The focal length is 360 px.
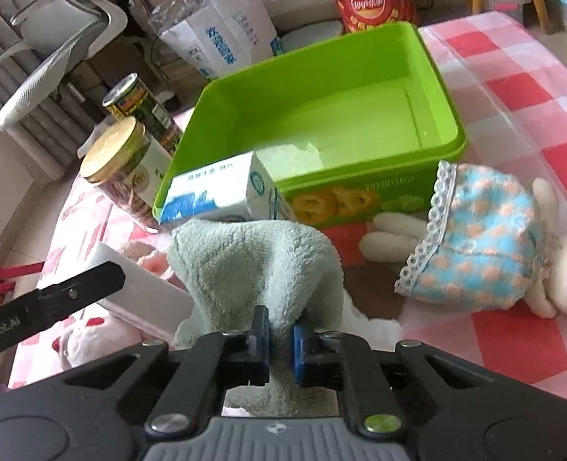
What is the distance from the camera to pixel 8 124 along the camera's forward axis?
0.924 metres

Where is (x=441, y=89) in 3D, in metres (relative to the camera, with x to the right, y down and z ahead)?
(0.114, -0.102, 0.230)

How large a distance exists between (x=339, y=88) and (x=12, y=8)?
1.686m

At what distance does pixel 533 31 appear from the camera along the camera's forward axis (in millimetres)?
743

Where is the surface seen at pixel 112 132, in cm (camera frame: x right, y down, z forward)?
(-18.2, -10.5, 34.7)

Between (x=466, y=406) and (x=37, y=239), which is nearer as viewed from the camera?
(x=466, y=406)

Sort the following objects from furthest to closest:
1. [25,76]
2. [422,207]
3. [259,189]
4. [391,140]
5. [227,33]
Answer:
[25,76]
[227,33]
[391,140]
[422,207]
[259,189]

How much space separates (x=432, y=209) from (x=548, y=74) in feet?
0.846

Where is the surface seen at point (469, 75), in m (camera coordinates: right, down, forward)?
(0.198, -0.165, 0.323)

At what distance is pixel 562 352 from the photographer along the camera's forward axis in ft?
0.521

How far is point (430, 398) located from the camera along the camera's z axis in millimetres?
63

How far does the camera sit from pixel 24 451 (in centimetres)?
3.9

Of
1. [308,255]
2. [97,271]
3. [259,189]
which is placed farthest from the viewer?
[259,189]

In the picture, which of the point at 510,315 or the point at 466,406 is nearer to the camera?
the point at 466,406

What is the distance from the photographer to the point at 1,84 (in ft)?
3.655

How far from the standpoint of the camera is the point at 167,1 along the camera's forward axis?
0.975 metres

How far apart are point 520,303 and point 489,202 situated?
0.070m

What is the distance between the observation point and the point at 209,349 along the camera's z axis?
84 millimetres

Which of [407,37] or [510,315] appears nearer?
[510,315]

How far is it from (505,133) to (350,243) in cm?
17.0

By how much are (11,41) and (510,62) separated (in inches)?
69.86

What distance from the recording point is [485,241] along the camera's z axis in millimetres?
174
